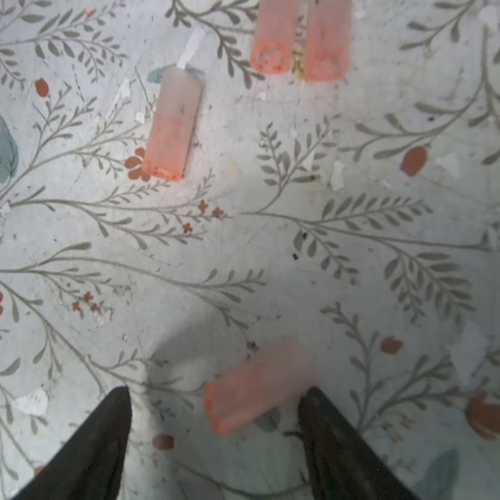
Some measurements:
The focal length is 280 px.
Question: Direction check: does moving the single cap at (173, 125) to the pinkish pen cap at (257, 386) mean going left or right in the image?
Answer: right

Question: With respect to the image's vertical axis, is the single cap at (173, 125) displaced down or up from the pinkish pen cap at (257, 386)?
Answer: up

